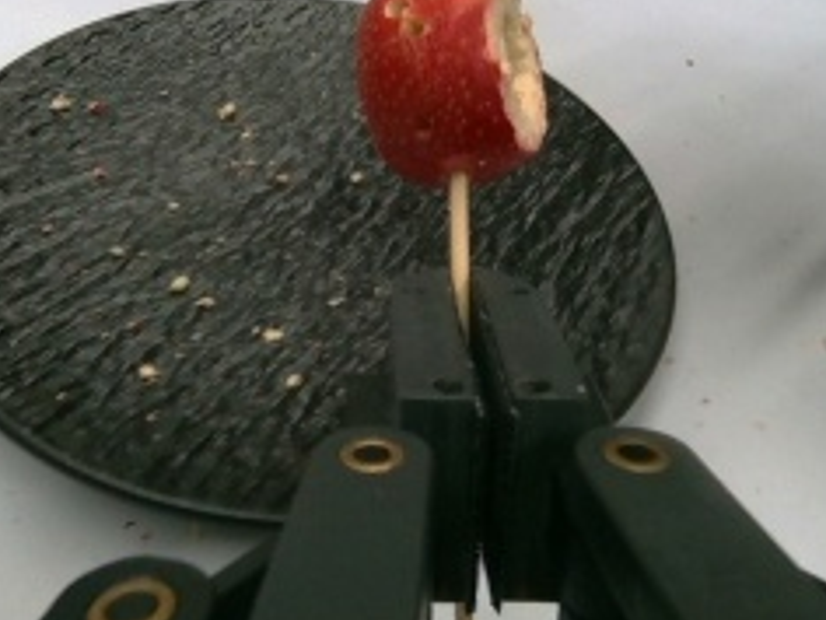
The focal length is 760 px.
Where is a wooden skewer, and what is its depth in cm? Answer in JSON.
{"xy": [460, 176], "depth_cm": 9.7}
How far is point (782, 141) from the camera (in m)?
0.30
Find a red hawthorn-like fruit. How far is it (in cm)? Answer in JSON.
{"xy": [449, 89], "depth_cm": 8.9}
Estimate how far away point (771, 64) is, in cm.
34.7
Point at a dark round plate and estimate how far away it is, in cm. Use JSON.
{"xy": [166, 229], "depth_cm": 21.3}
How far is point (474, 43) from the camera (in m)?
0.09
